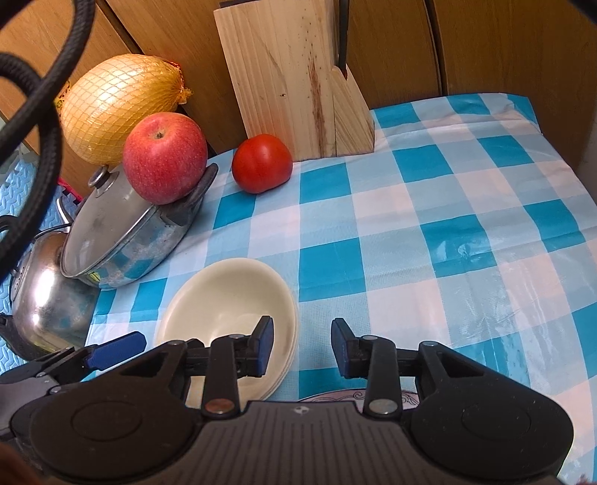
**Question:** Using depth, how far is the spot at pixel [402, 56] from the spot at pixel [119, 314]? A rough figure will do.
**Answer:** Approximately 52 centimeters.

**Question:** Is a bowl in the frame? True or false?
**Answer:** true

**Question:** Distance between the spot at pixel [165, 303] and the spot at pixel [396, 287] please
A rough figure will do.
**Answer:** I get 25 centimeters.

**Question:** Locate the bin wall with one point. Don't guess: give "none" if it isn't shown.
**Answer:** none

